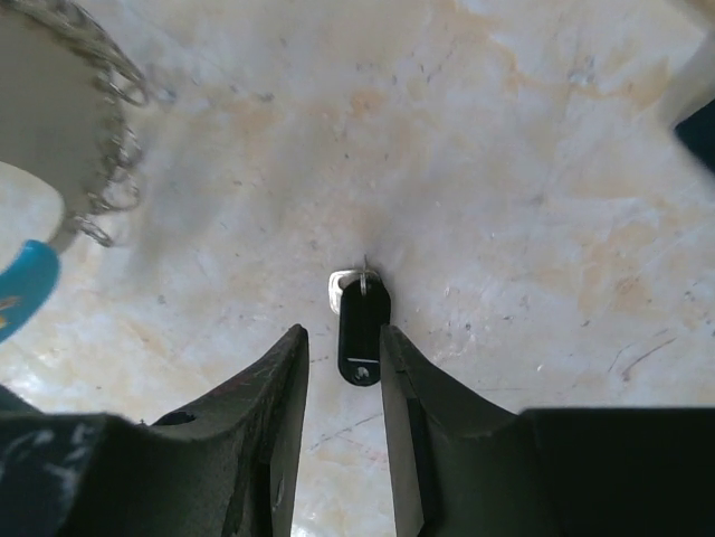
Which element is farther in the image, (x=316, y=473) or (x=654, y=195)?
(x=316, y=473)

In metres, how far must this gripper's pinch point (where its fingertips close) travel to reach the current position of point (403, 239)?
0.056

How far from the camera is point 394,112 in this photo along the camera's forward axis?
17.9 centimetres

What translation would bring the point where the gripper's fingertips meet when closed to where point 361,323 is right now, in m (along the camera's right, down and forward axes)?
(0.005, 0.002, 0.038)

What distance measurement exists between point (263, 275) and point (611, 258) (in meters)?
0.149

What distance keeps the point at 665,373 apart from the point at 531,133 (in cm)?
11.9

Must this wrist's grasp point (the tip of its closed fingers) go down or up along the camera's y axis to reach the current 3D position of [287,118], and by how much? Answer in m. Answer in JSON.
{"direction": "up", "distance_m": 0.084}

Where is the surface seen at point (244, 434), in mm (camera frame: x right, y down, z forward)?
(-15, 22, 59)

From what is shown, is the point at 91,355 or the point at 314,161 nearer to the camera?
the point at 314,161

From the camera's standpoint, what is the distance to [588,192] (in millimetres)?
179

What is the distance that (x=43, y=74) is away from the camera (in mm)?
187

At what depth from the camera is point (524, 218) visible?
18.2 cm

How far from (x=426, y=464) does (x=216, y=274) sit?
0.152m

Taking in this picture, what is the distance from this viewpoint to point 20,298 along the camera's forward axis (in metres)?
0.149

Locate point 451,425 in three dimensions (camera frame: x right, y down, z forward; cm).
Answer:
(1.4, 2.3, 6.4)

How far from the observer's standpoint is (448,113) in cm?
17.8

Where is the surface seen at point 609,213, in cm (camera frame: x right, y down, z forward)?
(10.4, -2.4, 17.9)

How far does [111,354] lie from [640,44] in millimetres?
263

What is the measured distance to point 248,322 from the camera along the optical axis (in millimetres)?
198

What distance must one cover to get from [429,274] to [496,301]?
0.102 feet

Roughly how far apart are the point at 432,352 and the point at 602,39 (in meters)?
0.143

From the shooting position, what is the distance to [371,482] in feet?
0.676

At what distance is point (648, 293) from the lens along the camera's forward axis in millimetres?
183

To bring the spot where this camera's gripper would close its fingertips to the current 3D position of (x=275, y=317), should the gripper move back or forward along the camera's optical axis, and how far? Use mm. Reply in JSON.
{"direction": "forward", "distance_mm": 48}
